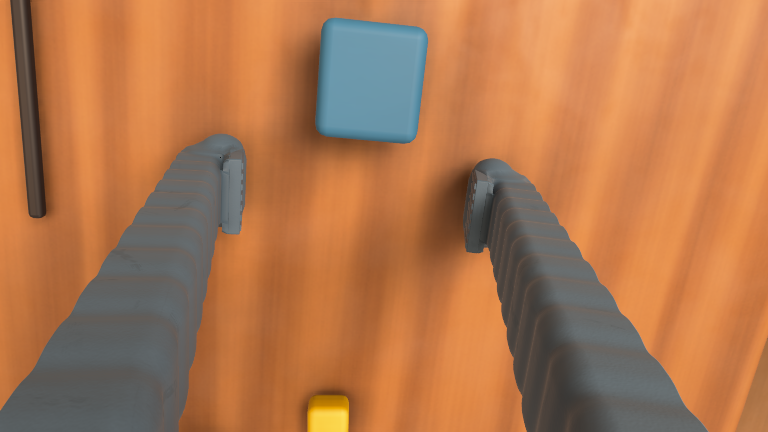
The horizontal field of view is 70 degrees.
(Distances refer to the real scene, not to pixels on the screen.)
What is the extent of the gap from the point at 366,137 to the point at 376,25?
0.051m

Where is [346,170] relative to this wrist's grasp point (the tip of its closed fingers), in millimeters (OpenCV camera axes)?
(-7, -13, 14)

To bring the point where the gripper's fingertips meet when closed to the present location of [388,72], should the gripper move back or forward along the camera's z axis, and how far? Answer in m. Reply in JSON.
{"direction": "back", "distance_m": 0.048}

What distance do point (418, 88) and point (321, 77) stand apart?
0.150 ft

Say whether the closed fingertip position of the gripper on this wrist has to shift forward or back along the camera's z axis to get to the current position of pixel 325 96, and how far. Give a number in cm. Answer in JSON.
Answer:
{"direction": "back", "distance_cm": 4.6}

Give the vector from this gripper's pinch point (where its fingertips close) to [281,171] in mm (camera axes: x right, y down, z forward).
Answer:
(-44, -12, 13)

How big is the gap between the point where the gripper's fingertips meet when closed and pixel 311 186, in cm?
3.2

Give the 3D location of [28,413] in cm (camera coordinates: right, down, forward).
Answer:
(-5.1, 2.8, 7.9)

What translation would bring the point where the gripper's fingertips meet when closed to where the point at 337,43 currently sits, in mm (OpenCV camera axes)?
(-7, -65, -53)

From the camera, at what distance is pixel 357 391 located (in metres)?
0.360

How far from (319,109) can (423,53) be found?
55 mm

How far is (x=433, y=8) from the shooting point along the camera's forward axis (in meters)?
0.293

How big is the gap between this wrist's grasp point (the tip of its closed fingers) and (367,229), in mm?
34

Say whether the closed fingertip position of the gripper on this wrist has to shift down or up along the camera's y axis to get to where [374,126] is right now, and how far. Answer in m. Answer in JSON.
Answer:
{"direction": "up", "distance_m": 0.029}

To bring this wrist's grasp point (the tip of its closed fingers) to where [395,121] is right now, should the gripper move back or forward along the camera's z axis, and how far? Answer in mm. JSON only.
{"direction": "back", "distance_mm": 41}

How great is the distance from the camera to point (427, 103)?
308 millimetres

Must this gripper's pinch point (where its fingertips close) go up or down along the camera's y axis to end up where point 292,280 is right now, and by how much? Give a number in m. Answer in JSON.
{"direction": "down", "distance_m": 0.053}

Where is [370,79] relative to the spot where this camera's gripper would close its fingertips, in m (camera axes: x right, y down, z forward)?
(0.008, -0.050, -0.048)

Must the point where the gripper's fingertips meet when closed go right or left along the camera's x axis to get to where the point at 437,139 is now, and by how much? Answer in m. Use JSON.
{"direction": "right", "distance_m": 0.045}

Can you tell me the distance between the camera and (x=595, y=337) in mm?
122
